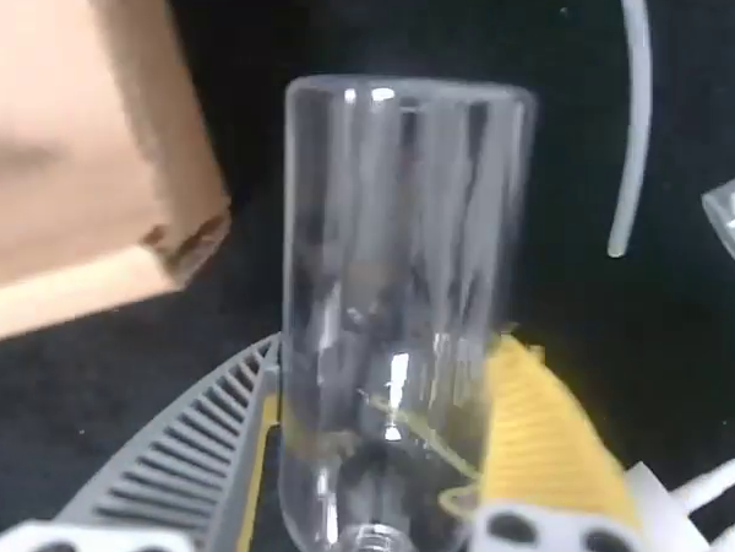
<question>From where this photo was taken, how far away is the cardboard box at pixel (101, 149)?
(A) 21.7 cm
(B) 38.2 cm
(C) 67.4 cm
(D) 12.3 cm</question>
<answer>D</answer>
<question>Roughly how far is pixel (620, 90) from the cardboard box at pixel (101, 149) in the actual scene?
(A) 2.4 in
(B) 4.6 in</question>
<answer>B</answer>
